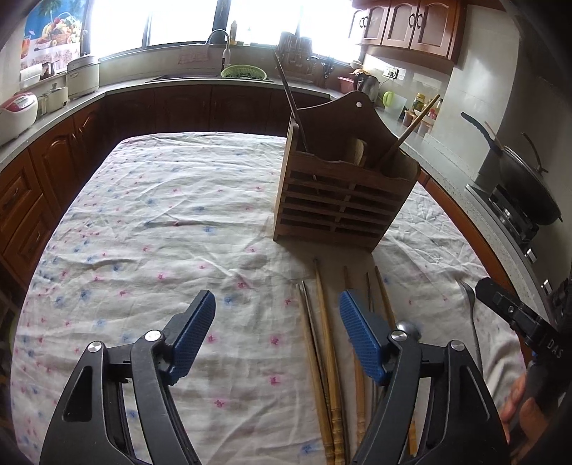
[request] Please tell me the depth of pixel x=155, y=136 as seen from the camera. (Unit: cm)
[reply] 42.8 cm
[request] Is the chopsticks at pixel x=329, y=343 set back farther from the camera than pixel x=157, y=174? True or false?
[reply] false
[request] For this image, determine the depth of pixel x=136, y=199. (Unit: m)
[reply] 0.279 m
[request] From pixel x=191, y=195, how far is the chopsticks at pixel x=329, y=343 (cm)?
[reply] 26.2 cm
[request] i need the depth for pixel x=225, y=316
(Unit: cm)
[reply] 19.0 cm
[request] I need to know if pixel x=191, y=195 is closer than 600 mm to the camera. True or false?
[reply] true
